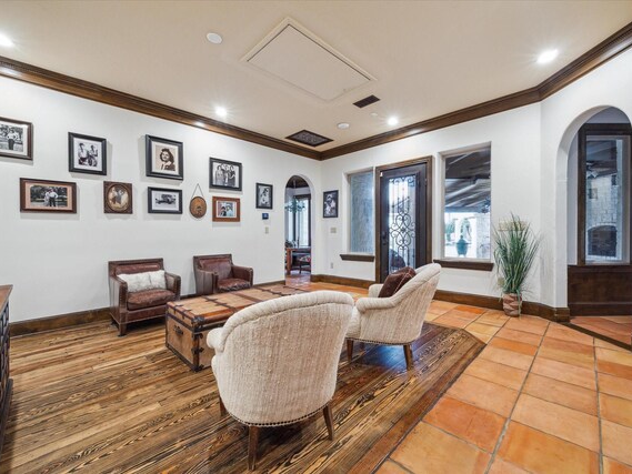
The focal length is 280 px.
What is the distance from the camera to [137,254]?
3.88 meters

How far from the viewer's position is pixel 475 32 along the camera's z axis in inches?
102

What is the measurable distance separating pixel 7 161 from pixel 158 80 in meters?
1.83

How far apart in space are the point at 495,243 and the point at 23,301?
594cm

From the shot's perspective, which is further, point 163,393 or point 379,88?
point 379,88

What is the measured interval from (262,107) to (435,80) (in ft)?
7.67

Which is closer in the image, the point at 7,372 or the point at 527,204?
the point at 7,372

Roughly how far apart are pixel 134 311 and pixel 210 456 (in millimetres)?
2318

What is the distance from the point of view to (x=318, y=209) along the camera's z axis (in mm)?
6481

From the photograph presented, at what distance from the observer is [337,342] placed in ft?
4.72

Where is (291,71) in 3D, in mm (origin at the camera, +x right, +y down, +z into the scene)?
(-278, -1866, 3183)

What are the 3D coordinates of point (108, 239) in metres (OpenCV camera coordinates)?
(-2.70, 0.03, 3.65)

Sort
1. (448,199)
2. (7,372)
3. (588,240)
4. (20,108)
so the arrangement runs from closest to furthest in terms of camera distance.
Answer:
(7,372), (20,108), (588,240), (448,199)

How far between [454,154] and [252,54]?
3.46m

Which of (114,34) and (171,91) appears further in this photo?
(171,91)

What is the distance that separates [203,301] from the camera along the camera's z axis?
9.15ft

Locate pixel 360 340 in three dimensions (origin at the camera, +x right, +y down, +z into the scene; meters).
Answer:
(0.37, 0.86, 2.34)

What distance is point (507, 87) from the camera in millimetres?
3630

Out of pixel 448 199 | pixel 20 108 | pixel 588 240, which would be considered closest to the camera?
pixel 20 108

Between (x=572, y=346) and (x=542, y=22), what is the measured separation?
3016 mm

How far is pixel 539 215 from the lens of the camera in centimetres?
366

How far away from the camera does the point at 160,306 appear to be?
3360 mm

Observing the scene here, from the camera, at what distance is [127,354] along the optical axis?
2.68 m
